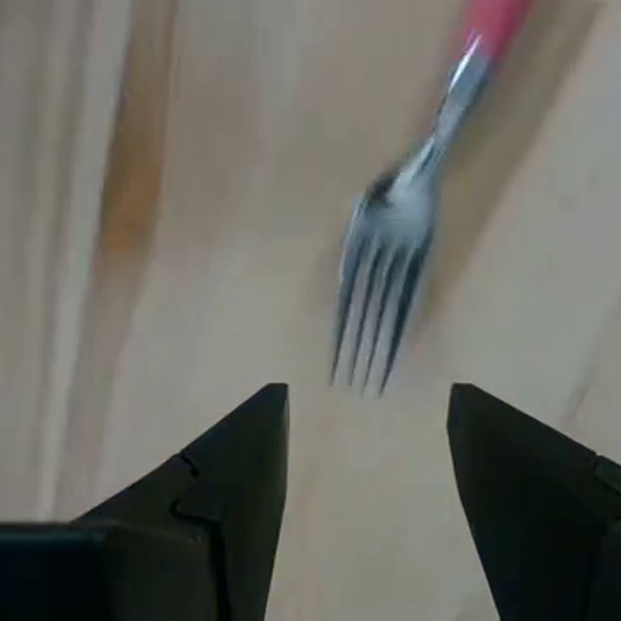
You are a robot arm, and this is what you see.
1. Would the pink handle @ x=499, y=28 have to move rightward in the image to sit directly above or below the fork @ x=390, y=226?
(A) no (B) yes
A
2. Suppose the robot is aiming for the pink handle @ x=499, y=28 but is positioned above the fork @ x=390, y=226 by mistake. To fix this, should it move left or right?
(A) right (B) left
A
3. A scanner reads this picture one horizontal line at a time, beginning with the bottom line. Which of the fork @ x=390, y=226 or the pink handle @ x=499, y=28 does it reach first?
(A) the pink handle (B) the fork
B
